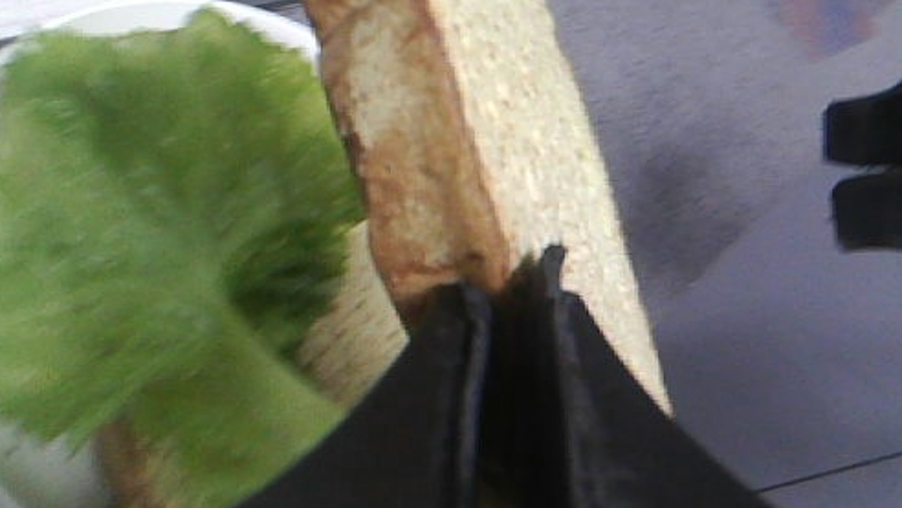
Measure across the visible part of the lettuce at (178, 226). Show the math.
Physical size ~ 12.3 cm
Endpoints: (100, 427), (254, 34)
Size in pixels = sqrt((254 - 100)**2 + (427 - 34)**2) = 422 px
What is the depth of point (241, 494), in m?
0.22
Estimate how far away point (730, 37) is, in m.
0.61
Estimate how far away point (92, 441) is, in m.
0.23
